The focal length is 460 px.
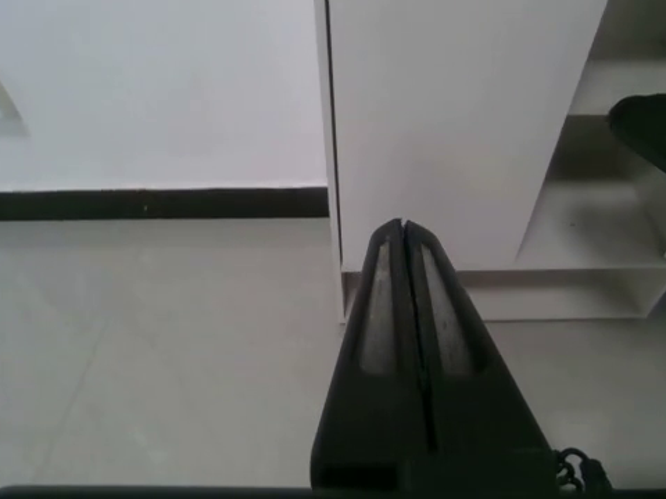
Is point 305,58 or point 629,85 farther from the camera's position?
point 305,58

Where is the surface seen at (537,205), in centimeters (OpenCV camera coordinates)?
(28.1, -6.1, 60.3)

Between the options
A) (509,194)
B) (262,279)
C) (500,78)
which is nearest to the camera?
(500,78)

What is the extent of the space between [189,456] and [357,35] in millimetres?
485

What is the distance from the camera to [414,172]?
442 mm

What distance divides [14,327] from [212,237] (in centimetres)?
30.0

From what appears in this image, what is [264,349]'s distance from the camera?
622mm

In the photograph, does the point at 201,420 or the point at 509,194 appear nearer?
the point at 509,194

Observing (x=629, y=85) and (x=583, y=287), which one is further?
(x=583, y=287)

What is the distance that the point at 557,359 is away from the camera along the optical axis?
595 mm

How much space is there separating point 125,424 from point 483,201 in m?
0.50

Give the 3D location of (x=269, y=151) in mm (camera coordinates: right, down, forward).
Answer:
(-97, -150, 702)

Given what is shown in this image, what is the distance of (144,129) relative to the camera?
0.68m

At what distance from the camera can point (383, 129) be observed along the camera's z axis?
408 mm

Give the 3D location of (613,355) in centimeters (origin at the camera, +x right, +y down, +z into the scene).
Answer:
(39.0, 14.8, 59.5)

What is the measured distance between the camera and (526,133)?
40.8 centimetres

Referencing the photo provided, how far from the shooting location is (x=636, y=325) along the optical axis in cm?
62.8

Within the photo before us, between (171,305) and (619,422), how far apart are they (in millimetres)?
627

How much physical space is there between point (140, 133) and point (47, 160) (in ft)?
0.54

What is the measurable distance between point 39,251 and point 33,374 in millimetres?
225

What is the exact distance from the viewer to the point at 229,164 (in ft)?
2.36

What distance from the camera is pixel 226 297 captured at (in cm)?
67.9

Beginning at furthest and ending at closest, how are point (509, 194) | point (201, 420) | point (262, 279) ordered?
point (262, 279) > point (201, 420) > point (509, 194)
